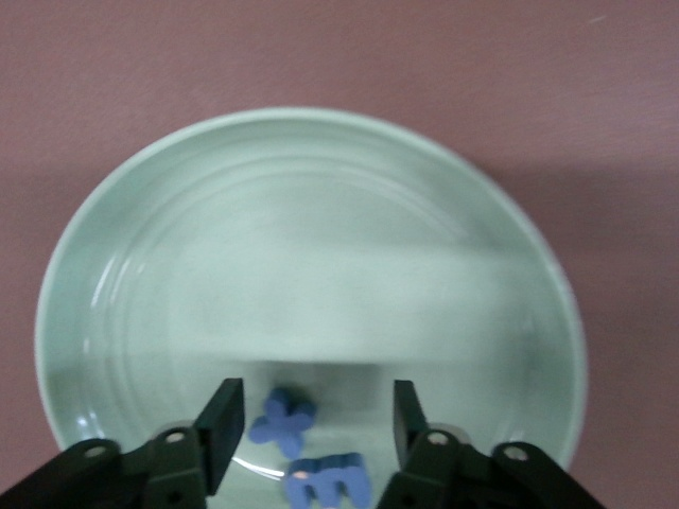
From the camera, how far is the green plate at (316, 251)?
about 6.3 in
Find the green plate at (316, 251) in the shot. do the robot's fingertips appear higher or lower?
lower
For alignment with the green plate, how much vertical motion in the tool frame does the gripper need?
2.6 in up
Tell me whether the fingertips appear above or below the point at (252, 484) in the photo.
above
